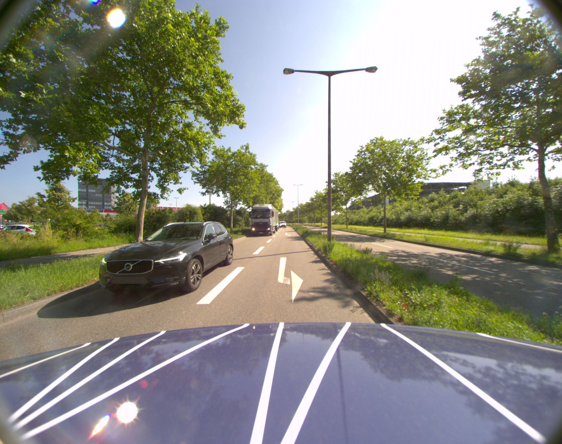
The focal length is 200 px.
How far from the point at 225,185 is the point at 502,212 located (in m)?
28.6

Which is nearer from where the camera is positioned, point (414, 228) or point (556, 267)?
point (556, 267)

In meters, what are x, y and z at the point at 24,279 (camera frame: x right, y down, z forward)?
(-6.14, 1.32, 4.70)

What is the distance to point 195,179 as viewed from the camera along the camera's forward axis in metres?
21.6

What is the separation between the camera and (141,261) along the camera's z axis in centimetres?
385

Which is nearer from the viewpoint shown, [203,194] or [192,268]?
[192,268]

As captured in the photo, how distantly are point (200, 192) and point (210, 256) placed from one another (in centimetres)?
1826

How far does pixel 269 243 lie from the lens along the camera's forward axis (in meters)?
16.1

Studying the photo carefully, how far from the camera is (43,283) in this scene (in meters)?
4.57

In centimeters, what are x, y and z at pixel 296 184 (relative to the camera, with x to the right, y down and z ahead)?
(321, -915, 4554)

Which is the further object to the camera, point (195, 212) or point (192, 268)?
point (195, 212)

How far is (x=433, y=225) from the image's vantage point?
30093mm

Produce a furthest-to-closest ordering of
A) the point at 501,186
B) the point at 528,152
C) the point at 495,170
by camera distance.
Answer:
the point at 501,186, the point at 495,170, the point at 528,152

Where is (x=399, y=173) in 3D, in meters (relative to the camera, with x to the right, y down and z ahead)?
(12.19, -5.27, 20.44)

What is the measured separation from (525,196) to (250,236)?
27.9 m

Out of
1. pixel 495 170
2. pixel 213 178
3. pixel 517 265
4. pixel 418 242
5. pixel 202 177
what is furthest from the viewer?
pixel 202 177

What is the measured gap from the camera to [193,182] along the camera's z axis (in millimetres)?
21878

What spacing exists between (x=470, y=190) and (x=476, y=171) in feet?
86.6

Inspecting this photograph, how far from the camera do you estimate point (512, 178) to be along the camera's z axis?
85.2 feet

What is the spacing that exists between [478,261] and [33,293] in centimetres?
1444

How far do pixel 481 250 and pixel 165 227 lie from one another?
27.2 m

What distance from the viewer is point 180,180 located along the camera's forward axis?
1158 cm

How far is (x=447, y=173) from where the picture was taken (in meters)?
12.7
